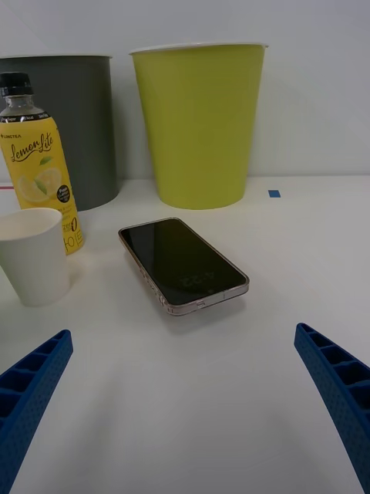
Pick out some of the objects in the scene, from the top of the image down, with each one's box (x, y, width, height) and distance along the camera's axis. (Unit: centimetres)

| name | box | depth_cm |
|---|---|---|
| green trash bin | [131, 43, 135, 166] | 40.9 |
| dark gray trash bin | [0, 55, 118, 156] | 42.7 |
| yellow lemon drink bottle | [0, 72, 83, 183] | 31.7 |
| white paper cup | [0, 208, 69, 98] | 27.1 |
| black smartphone | [119, 218, 131, 97] | 27.8 |

